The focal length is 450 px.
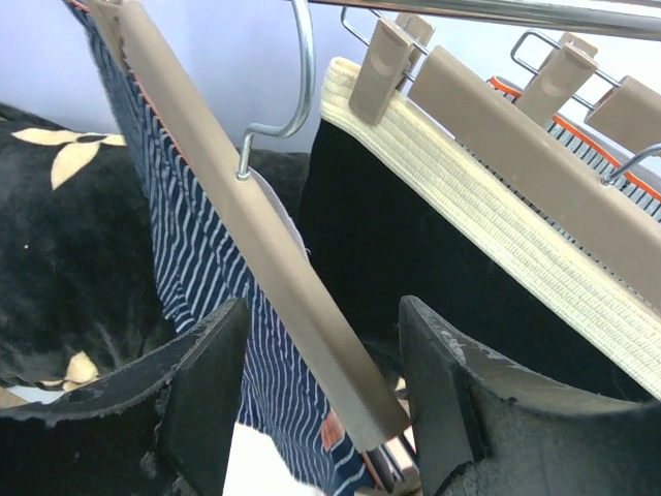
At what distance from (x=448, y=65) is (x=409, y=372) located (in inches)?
5.45

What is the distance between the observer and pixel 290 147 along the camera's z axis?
589 millimetres

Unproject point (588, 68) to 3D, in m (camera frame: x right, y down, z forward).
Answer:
(0.130, -0.090, 0.224)

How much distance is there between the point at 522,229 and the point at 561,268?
2.6 centimetres

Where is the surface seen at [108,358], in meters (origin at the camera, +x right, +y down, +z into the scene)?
(-0.223, 0.111, 0.445)

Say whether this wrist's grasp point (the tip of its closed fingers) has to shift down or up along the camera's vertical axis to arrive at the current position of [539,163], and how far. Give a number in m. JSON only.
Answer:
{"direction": "up", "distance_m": 0.056}

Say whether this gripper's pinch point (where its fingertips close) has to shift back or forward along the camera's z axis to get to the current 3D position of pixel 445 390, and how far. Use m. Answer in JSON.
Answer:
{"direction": "back", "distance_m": 0.059}

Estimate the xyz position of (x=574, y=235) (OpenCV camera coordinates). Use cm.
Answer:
(11.1, -0.6, 20.3)

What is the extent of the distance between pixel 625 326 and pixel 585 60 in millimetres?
130

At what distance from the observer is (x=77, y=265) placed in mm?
415

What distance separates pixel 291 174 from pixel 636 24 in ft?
1.37

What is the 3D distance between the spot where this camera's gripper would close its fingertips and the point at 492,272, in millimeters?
139

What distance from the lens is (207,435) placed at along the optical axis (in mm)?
97

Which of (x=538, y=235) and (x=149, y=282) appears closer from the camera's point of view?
(x=538, y=235)

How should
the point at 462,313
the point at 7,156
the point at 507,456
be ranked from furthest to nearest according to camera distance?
the point at 7,156 > the point at 462,313 > the point at 507,456

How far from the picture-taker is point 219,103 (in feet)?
1.78

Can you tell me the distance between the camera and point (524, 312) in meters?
0.25

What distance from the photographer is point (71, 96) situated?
53.0 cm

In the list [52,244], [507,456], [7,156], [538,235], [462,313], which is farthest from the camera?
[7,156]

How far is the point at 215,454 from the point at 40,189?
43.5 centimetres

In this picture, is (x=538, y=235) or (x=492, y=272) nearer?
(x=538, y=235)

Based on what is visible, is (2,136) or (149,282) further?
(2,136)

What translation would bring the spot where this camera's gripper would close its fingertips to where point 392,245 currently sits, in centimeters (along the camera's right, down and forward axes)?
(4.4, -2.1, 15.0)

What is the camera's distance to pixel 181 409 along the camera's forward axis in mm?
80

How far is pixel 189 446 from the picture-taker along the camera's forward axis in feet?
0.28

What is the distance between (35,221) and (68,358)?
0.14 metres

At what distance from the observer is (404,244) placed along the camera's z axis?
0.957 feet
